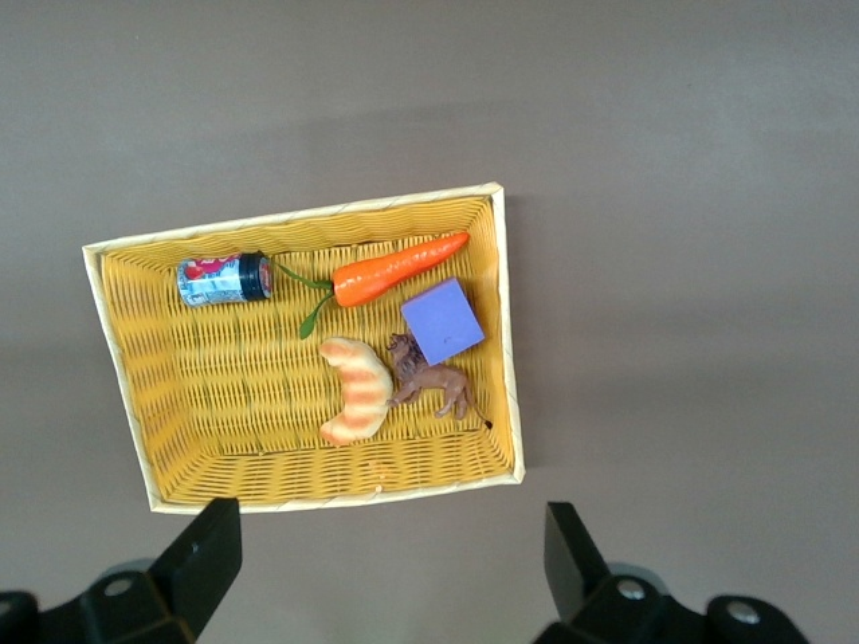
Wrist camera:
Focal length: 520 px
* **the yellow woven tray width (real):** 38.1cm
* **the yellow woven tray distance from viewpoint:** 56.6cm
